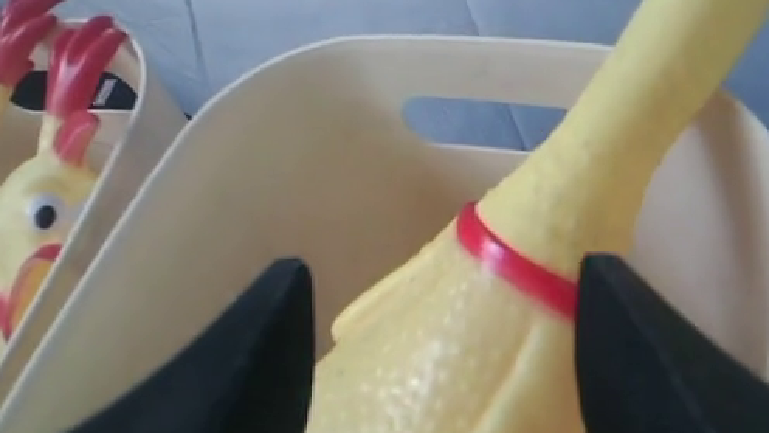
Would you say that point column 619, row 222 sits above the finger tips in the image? yes
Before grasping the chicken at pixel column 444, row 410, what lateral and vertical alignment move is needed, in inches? 0.0 right, 1.8 down
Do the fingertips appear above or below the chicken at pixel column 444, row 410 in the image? above
